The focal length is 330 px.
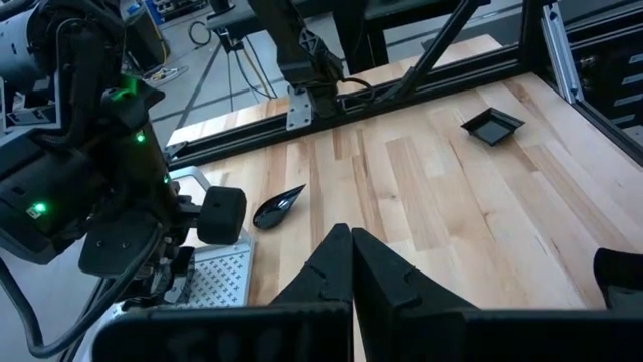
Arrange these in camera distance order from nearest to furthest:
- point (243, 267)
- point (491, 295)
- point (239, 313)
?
point (239, 313), point (491, 295), point (243, 267)

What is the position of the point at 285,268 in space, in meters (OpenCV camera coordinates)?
(-0.050, 0.111, 0.422)

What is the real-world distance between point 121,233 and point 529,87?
597 mm

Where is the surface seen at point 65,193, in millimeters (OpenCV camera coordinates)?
(-173, 7, 215)

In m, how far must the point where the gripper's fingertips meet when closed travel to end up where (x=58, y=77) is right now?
0.220

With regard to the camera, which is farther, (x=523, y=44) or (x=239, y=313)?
(x=523, y=44)

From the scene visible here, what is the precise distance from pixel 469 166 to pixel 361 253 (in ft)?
1.357

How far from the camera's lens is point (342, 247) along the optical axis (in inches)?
3.42

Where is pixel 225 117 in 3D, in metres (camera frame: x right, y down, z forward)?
(-0.232, -0.156, 0.765)

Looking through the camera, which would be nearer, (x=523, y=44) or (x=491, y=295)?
(x=491, y=295)

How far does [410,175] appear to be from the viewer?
0.470 meters

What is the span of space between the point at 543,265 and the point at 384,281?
34.1 centimetres

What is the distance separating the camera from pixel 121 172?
261mm

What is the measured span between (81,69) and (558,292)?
435mm

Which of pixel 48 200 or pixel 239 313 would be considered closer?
pixel 239 313

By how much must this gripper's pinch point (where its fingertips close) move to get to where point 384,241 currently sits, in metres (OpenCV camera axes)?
(0.065, 0.054, 0.297)

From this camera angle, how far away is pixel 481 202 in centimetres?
40.3

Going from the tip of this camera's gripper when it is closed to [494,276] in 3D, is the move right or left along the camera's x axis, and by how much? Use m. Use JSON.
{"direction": "right", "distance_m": 0.168}

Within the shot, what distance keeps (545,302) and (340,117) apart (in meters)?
0.418

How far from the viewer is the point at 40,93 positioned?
218 mm

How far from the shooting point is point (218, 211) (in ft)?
1.074

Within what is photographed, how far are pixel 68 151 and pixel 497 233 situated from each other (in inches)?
16.11

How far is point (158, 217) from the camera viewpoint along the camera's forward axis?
296 mm

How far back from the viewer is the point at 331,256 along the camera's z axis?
8.1cm

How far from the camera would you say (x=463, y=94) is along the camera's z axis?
56.3 centimetres

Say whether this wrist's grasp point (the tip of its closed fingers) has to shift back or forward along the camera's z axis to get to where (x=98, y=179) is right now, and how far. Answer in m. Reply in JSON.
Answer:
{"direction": "forward", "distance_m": 0.129}

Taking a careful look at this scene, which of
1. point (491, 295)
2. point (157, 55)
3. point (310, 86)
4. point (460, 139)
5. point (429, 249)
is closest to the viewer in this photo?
point (491, 295)
